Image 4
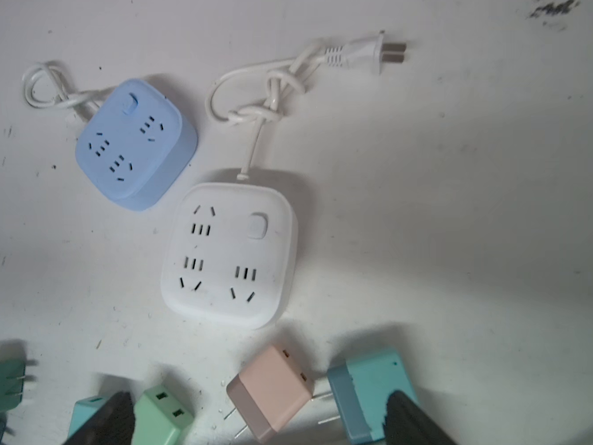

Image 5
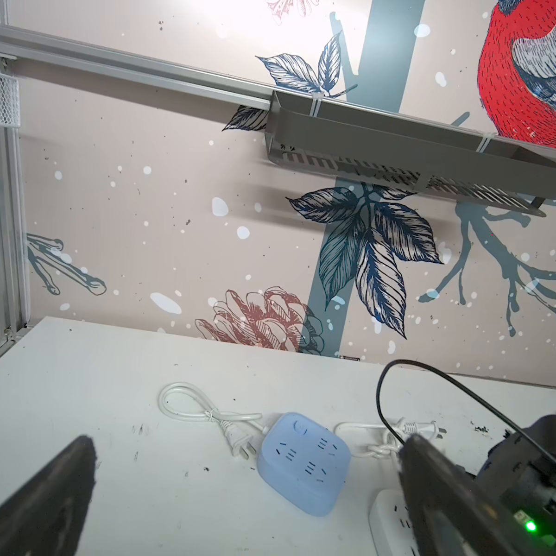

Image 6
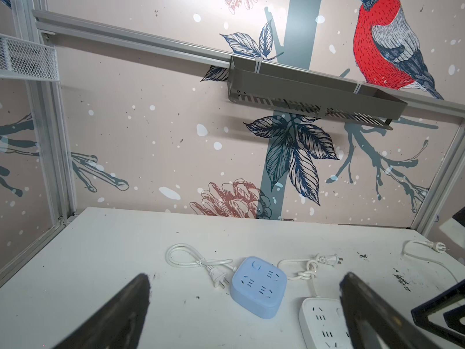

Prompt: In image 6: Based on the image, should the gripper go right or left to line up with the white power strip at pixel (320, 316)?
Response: Right.

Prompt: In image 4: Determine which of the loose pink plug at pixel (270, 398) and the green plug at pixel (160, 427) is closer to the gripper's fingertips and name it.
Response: The loose pink plug.

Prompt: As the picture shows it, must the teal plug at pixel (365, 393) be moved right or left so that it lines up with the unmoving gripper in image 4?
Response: Left.

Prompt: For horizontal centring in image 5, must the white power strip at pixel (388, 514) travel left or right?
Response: Left.

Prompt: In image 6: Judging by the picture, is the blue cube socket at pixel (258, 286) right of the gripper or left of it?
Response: Right.

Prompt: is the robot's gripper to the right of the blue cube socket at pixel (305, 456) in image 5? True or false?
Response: False.

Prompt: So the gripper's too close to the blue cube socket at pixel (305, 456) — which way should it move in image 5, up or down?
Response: Up.

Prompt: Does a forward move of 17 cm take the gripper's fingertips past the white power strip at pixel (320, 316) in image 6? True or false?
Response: True.

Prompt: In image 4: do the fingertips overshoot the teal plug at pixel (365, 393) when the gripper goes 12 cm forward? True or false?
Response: True.

